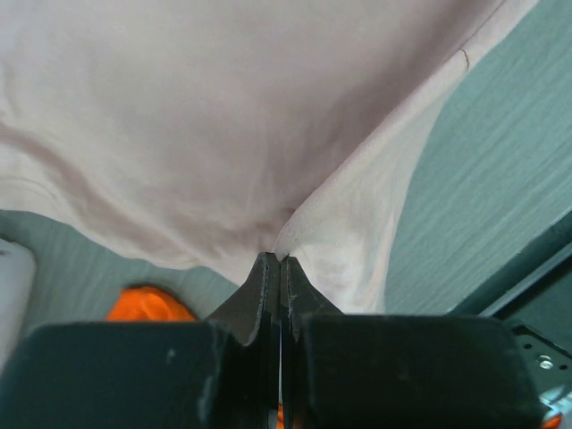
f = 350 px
Q: Quick one: depth of the spot at 278,52? (in cm) Roughly is fine. Spell it out.
A: twenty-one centimetres
Q: How much distance lies between the spot at 231,264 and the spot at 407,123, point to point? (in cm) Roughly is fine. Spell it out.
A: fifteen centimetres
Q: In terms of distance to the camera, which is greater: the spot at 231,264 or the spot at 407,123?
A: the spot at 231,264
Q: Is the spot at 276,224 at less than 11 centimetres from the camera?
A: no
Q: Compare the depth of the spot at 84,266 and the spot at 515,224; which is closer to the camera?
A: the spot at 515,224
Q: Quick one: depth of the spot at 534,193? (in cm) Roughly is fine. Spell it out.
A: twenty-three centimetres
